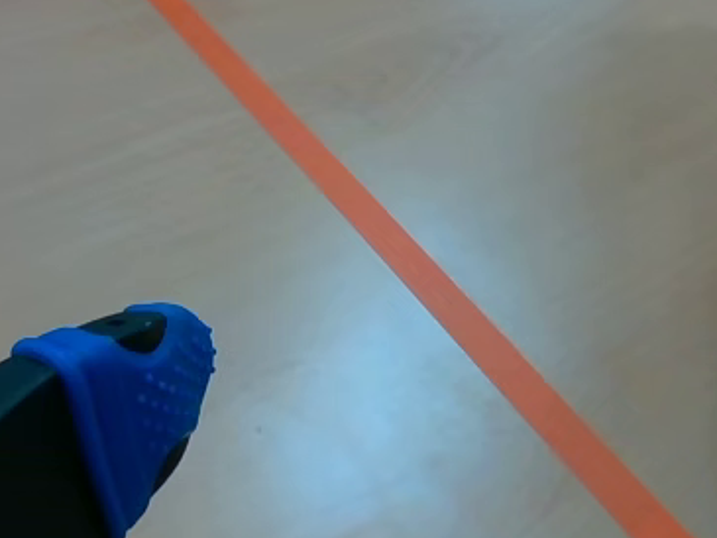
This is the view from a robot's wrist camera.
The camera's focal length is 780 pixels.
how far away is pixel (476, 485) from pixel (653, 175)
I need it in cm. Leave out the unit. 19.6
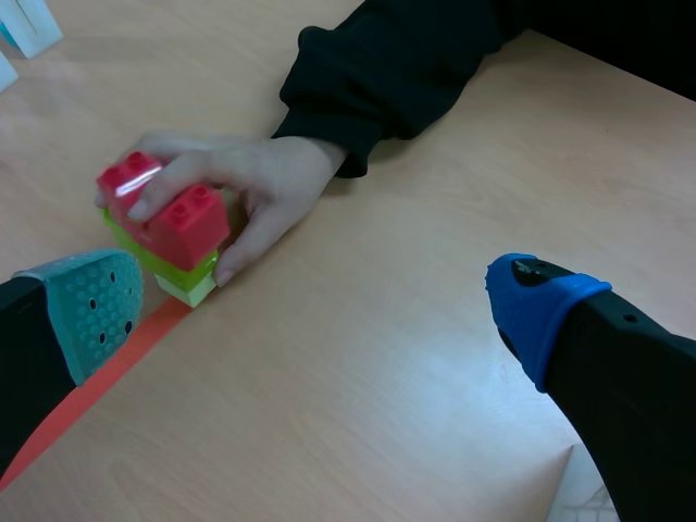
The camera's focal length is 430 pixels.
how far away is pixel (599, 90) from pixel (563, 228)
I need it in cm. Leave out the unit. 21.0
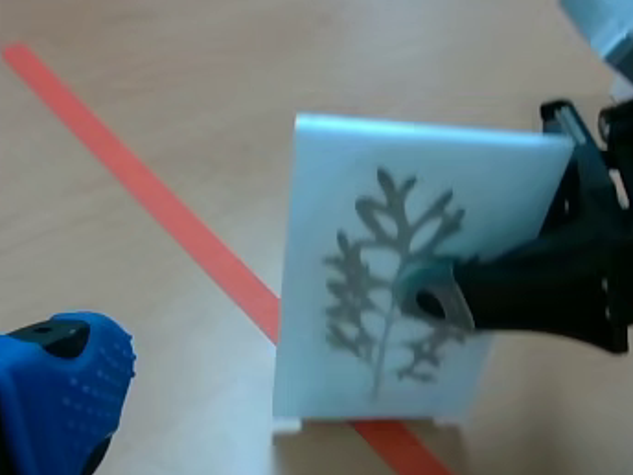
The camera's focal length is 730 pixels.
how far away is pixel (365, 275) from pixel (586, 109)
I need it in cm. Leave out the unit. 30.2
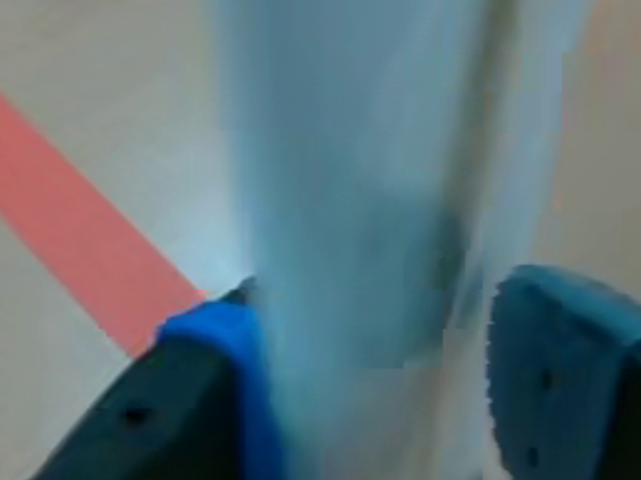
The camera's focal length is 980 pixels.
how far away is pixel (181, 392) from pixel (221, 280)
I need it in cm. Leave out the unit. 8.8
